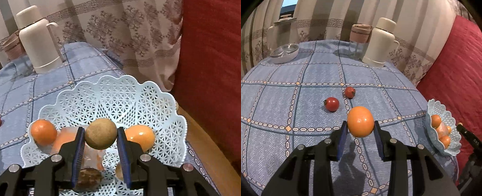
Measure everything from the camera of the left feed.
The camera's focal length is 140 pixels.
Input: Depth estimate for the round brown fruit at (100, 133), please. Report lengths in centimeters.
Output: 10.9
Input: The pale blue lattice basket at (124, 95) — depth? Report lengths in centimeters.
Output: 23.8
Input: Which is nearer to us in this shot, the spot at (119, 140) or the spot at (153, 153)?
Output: spot at (119, 140)
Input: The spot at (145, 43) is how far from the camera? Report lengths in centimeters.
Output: 77.2
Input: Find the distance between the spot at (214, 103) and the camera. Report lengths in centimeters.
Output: 77.6
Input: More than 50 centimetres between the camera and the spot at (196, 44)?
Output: yep
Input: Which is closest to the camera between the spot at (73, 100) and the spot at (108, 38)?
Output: spot at (73, 100)
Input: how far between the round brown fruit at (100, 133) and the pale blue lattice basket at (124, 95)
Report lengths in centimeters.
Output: 13.5
